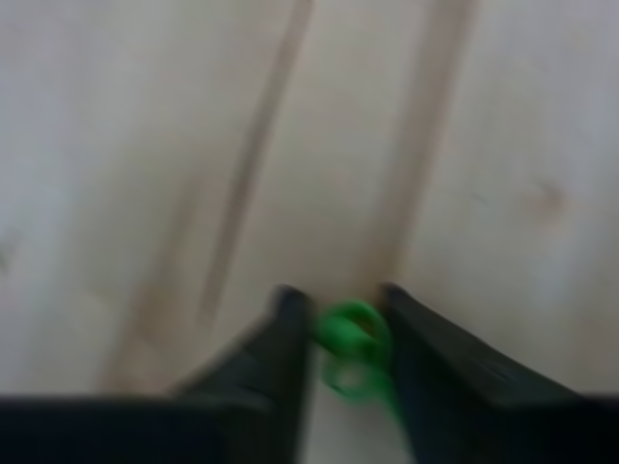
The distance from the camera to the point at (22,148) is 102 millimeters.
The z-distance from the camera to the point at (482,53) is 107 millimeters.
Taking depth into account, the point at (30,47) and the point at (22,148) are 26 millimeters apart.
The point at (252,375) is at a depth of 63 millimeters.
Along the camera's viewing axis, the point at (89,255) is 100 millimeters out.
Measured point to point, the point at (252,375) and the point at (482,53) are 97 millimeters apart.
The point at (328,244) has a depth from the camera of 102 millimeters.
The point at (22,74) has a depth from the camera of 103 millimeters.
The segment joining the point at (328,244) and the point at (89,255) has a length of 58 millimeters.
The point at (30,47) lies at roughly 104 millimeters from the camera.
